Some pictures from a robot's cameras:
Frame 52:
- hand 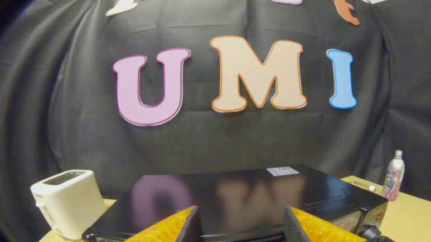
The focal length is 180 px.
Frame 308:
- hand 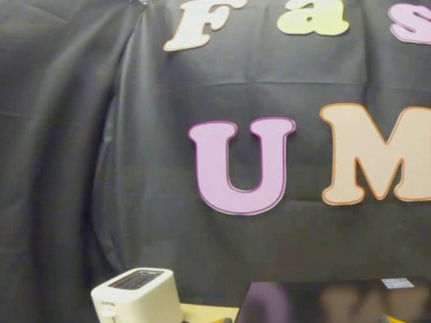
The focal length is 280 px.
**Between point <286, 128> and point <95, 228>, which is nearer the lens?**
Point <286, 128>

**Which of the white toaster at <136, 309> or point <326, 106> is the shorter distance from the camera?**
The white toaster at <136, 309>

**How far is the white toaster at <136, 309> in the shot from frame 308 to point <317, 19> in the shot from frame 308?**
About 1.006 m

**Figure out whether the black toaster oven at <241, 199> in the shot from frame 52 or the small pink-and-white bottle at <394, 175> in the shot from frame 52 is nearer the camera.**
The black toaster oven

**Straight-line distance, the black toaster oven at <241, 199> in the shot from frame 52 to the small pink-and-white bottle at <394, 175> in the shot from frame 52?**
About 0.524 m

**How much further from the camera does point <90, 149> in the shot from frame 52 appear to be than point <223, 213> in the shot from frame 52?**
About 0.420 m

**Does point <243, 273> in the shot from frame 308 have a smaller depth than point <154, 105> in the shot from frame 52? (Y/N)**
N

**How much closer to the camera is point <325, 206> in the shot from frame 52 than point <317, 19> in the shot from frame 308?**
0.623 m

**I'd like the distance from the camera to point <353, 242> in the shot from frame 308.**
About 0.664 m

